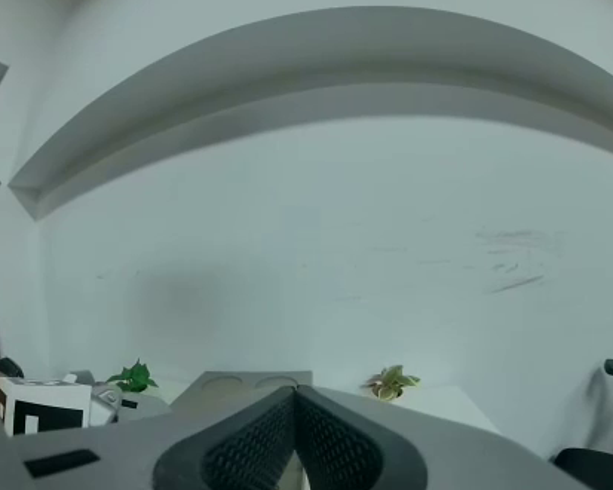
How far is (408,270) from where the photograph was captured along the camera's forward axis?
410 millimetres

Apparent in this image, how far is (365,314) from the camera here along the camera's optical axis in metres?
0.41

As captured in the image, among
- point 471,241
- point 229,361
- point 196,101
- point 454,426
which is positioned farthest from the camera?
point 196,101

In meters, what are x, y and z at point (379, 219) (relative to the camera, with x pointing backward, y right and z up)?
(-0.427, 0.141, 0.052)

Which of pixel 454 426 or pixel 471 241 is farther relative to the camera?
pixel 471 241

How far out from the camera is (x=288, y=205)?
45.4 centimetres

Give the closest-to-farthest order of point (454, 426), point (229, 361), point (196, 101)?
point (454, 426)
point (229, 361)
point (196, 101)

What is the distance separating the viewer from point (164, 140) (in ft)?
1.71

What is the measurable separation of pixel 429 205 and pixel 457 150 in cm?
14.6

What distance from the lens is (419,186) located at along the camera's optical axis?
423 mm

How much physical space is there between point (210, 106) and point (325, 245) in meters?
0.46

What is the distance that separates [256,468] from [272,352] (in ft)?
1.30

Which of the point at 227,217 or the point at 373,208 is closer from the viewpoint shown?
the point at 373,208

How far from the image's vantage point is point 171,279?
477mm

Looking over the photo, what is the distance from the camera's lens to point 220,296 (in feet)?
1.49

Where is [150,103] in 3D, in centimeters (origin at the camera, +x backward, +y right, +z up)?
(-47.7, -40.1, 39.0)

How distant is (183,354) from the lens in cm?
45.5

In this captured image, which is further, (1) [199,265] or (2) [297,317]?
(1) [199,265]

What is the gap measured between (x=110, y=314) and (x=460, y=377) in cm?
91.9

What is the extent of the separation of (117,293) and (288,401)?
66.8 cm

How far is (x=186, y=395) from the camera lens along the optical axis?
0.32m

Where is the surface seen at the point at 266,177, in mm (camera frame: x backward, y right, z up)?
(-467, -83, 144)

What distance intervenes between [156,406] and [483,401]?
0.61 metres
